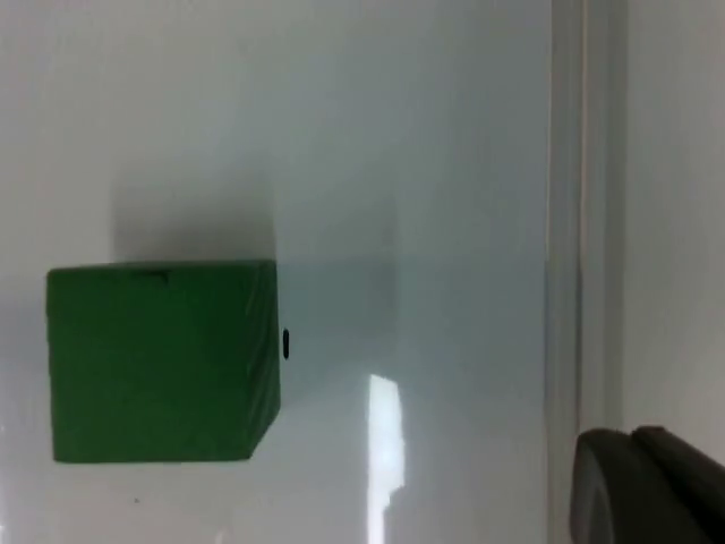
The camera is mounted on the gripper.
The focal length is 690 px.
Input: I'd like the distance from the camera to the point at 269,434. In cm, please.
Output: 22.2
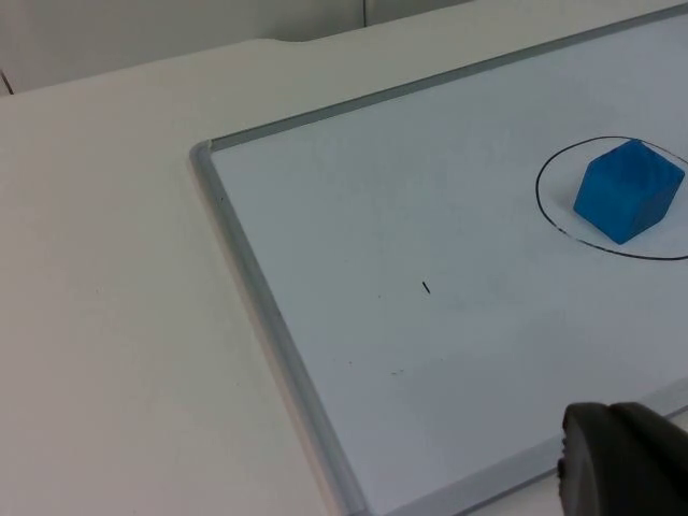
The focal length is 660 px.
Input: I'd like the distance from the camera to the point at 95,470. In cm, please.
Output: 40.5
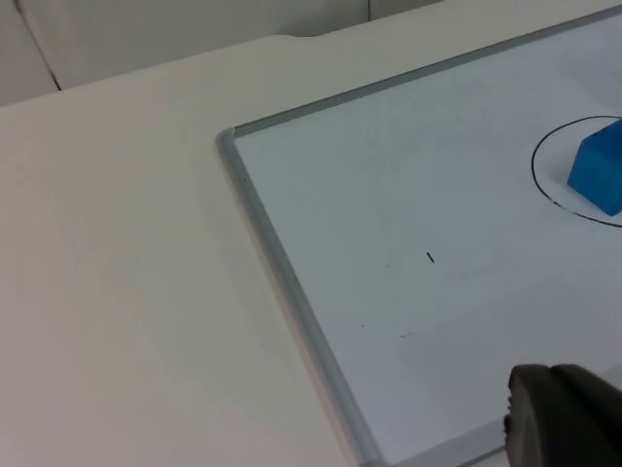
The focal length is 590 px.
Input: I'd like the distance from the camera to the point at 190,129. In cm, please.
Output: 62.7
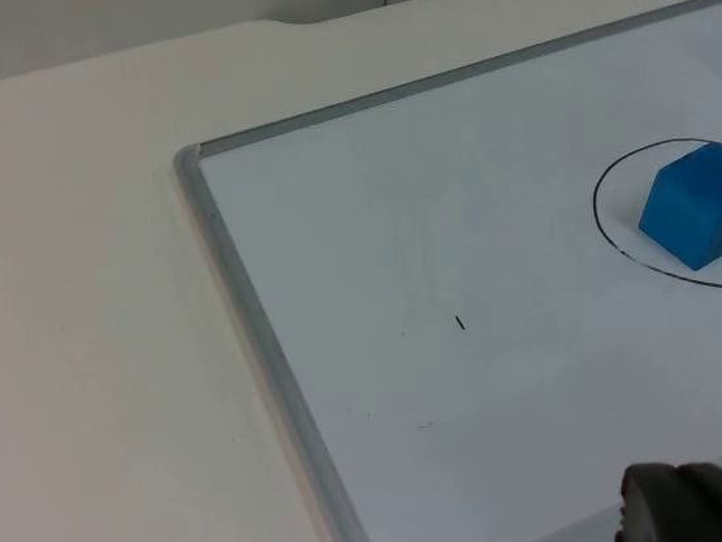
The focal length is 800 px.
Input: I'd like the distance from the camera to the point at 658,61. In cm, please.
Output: 66.2
